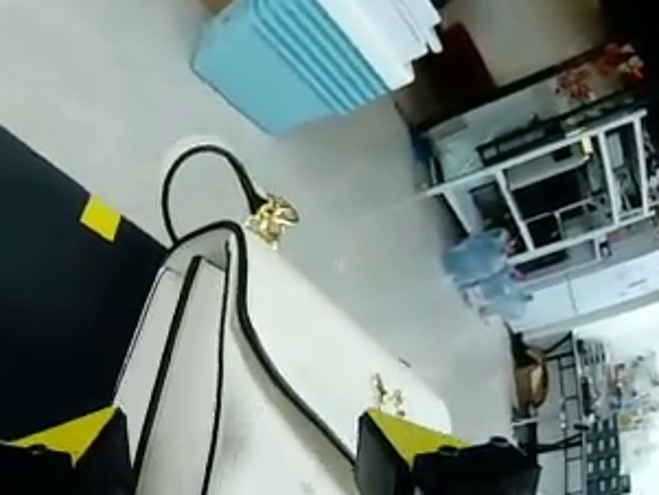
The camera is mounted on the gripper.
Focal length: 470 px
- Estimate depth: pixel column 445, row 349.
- roughly 299.7 cm
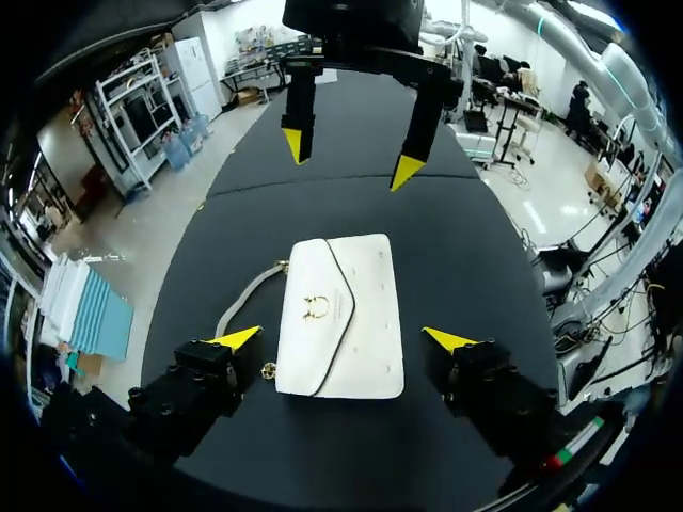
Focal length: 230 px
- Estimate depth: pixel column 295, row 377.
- roughly 20.9 cm
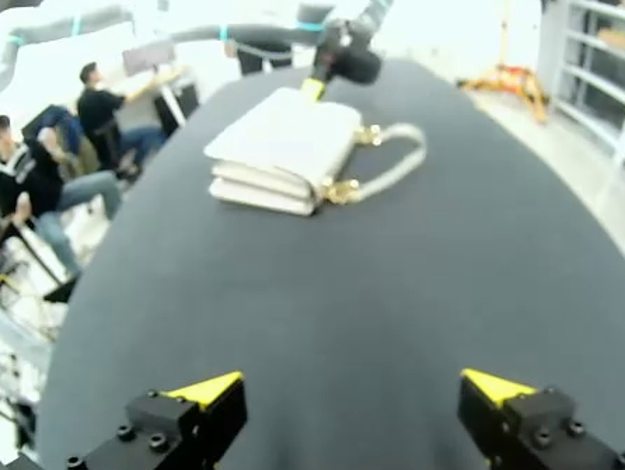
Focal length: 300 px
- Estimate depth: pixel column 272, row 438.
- roughly 16.3 cm
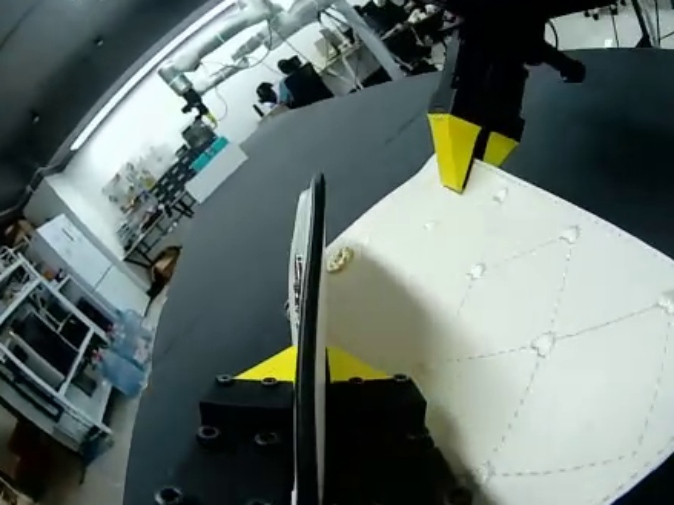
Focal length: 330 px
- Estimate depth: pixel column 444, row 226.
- roughly 15.7 cm
